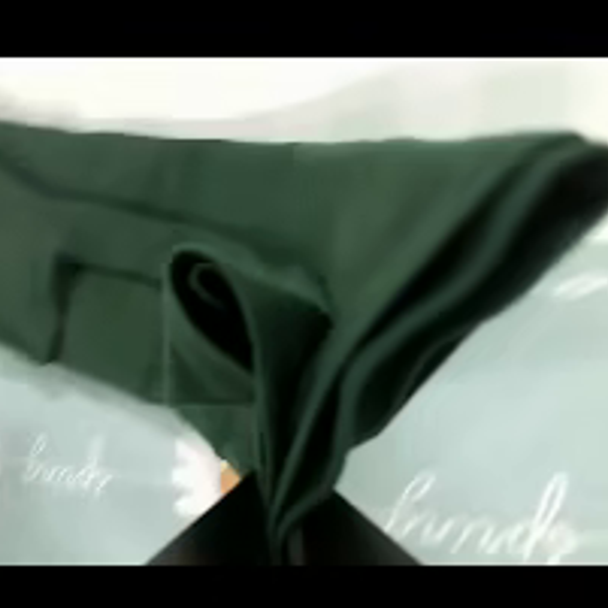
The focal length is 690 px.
> Need depth of point (355, 461) from the camera. (Unit: m) Just the number.
0.383
> How far does point (503, 473) lie from the point of view of this shot? (Unit: m) Just the number.
0.343
> Based on this photo, what's the distance between point (58, 125) and point (364, 497)? (Unit: m) Just the number.
0.336
> Tell me the distance from the viewpoint to point (58, 125). (Unit: m) Just the number.
0.498
> Please tell me the depth of point (491, 131) as seen from the camera. (Unit: m) Just the number.
0.340
> distance camera point (558, 83)
(Unit: m) Just the number.
0.324
